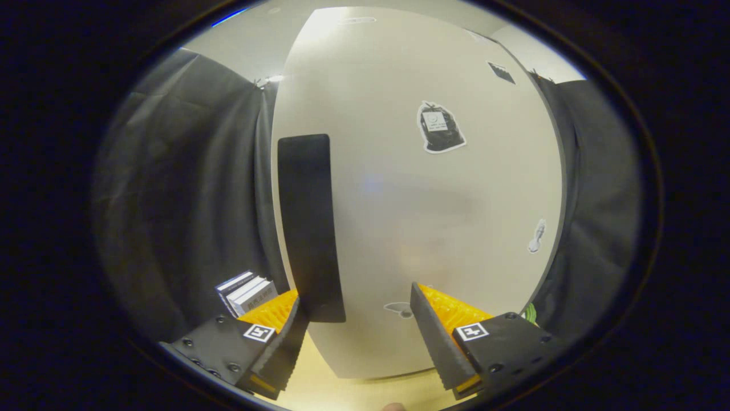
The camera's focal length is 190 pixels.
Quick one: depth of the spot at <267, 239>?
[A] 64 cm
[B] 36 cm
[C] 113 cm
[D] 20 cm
A
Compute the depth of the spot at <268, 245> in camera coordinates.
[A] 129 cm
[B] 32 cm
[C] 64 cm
C
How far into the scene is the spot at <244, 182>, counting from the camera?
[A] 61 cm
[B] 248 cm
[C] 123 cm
A
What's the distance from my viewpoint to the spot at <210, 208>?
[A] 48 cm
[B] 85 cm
A
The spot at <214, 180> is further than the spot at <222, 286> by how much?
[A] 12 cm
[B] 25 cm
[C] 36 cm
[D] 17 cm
D
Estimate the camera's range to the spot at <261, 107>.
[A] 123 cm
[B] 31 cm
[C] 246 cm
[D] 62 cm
D
